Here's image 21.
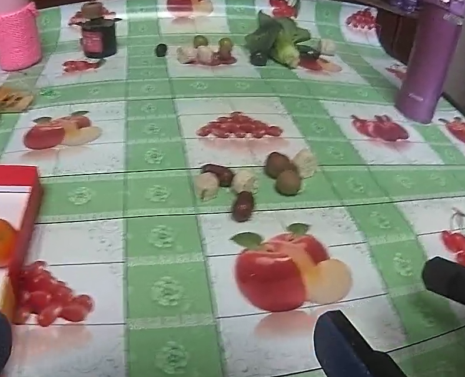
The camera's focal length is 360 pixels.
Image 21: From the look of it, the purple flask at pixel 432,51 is 41.6 centimetres from the camera.
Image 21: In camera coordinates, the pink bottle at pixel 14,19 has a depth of 42.6 centimetres.
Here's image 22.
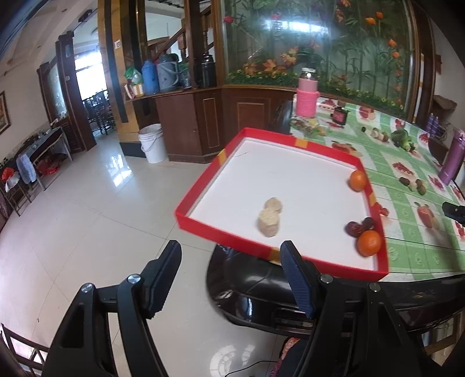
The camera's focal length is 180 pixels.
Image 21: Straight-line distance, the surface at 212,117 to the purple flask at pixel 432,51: 31.9 centimetres.
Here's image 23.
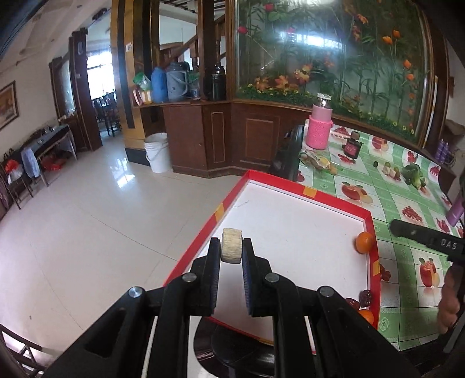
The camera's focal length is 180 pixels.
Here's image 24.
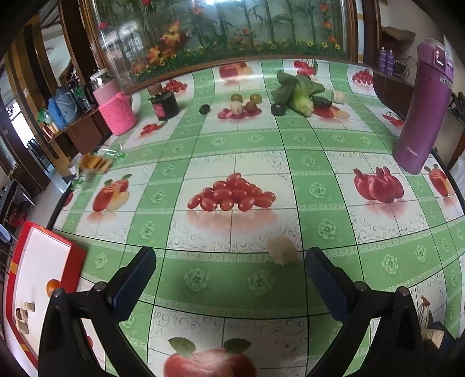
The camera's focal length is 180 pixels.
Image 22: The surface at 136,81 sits 129.0 centimetres from the camera.
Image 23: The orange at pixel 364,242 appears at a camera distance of 21.5 centimetres.
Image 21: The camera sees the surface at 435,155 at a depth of 42.2 centimetres.
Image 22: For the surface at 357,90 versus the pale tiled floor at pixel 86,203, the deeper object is the pale tiled floor at pixel 86,203.
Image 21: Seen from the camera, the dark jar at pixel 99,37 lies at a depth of 50.2 centimetres.
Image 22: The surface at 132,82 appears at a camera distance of 130.4 centimetres.
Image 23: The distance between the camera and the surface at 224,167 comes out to 168.7 centimetres.
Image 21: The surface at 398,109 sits 49.9 centimetres from the camera.
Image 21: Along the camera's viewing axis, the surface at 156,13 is 63.2 centimetres out.
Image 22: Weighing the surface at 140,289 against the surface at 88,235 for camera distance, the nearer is the surface at 140,289.
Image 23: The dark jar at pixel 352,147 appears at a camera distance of 48.4 centimetres.
